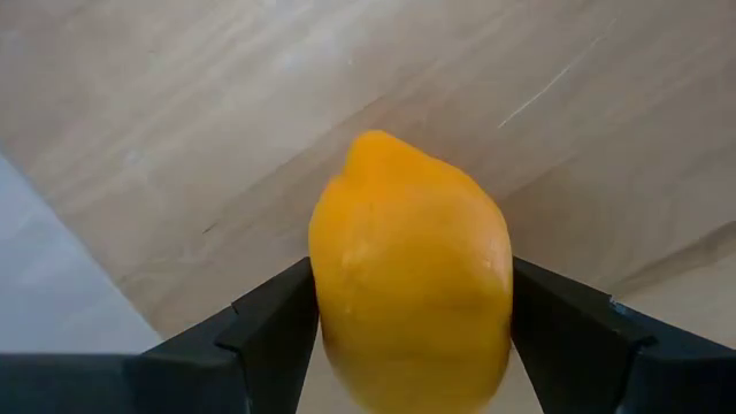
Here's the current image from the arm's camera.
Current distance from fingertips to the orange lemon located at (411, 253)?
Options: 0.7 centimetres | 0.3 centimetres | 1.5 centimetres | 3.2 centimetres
3.2 centimetres

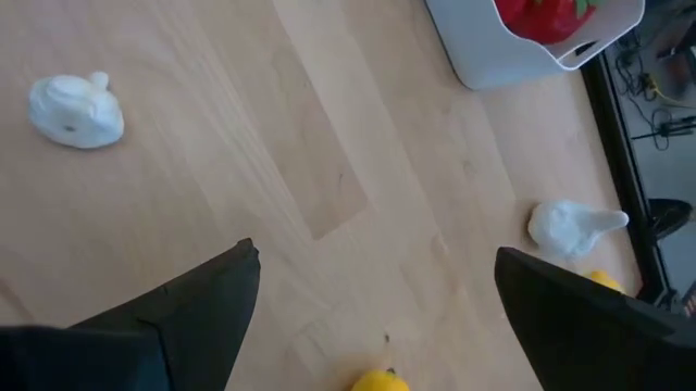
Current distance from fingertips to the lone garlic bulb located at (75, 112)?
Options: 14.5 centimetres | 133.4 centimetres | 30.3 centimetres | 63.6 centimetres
14.5 centimetres

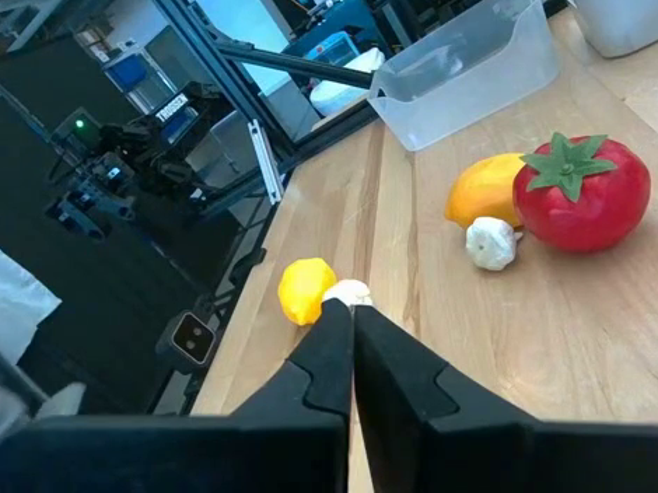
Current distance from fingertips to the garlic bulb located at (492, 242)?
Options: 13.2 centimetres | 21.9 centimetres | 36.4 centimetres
21.9 centimetres

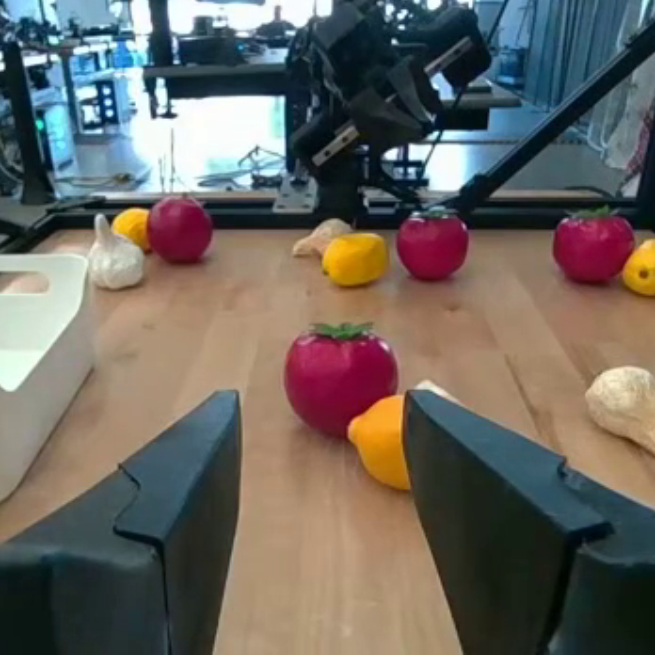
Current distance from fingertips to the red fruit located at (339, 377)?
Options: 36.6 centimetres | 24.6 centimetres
24.6 centimetres

